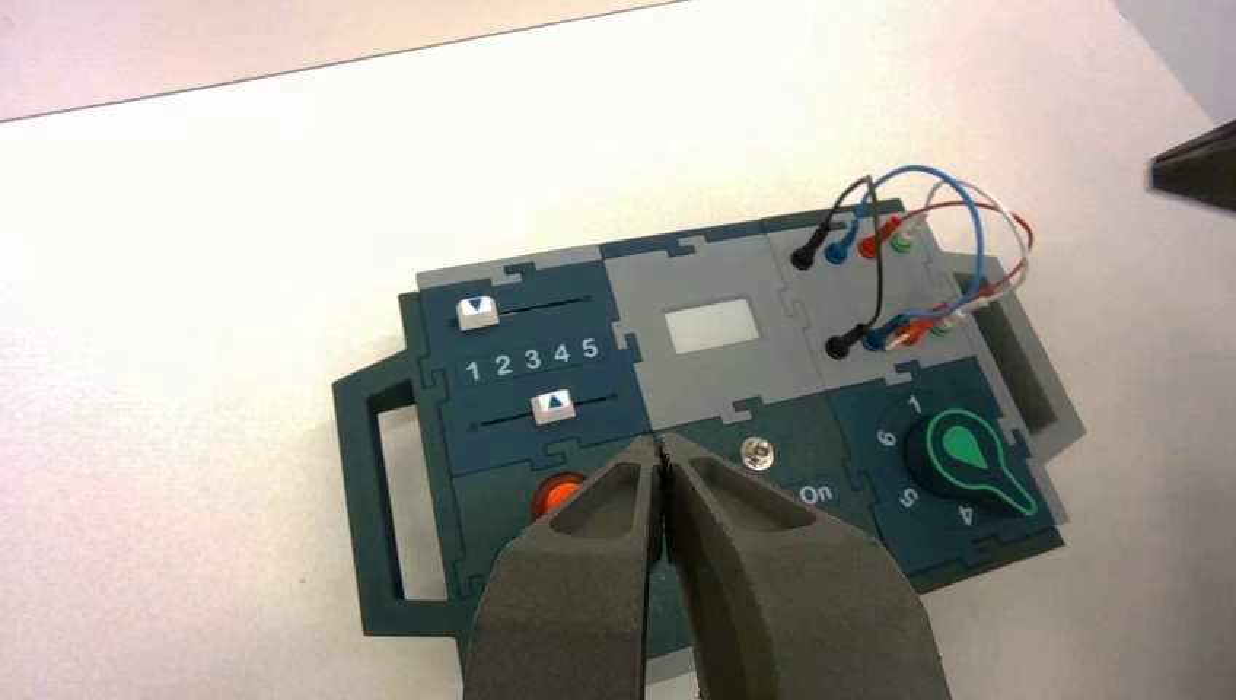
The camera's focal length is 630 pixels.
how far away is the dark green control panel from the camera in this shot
31.6cm
